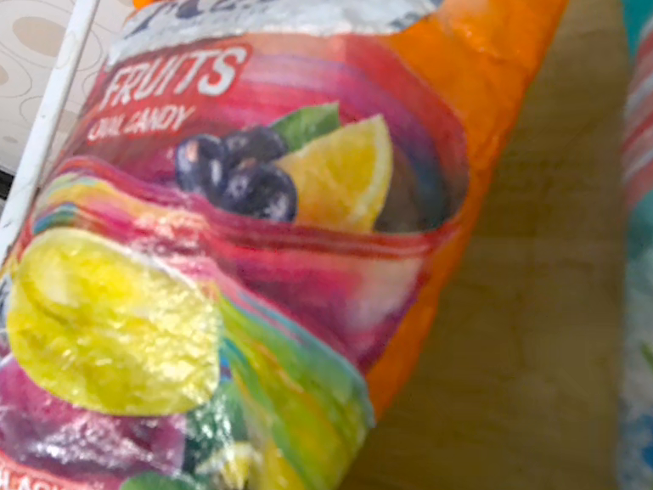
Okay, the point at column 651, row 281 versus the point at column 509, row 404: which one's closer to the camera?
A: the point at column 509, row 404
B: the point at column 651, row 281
B: the point at column 651, row 281
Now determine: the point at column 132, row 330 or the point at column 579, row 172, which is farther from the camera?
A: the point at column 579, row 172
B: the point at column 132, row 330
A: the point at column 579, row 172
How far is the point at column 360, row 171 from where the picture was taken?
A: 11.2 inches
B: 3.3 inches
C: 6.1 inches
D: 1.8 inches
B: 3.3 inches
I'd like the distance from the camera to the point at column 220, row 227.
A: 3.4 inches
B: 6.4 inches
A: 3.4 inches
